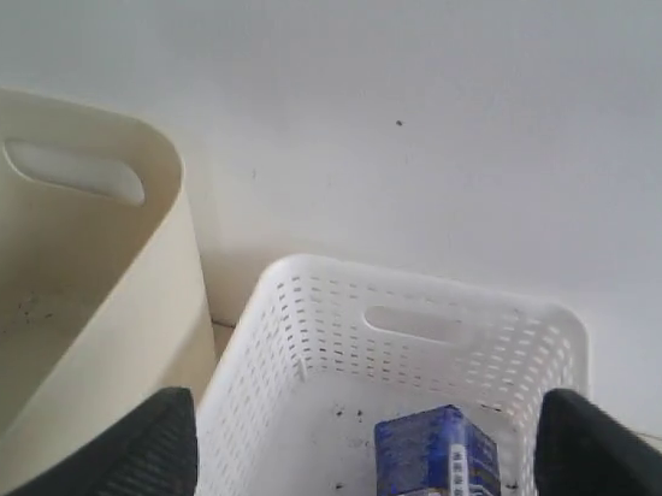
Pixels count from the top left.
**Is the white lattice basket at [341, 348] further left than the gripper is?**
Yes.

**Given the gripper's current pointing direction, how far ahead of the fingertips is the white lattice basket? Answer in centimetres.**
18.0 cm.

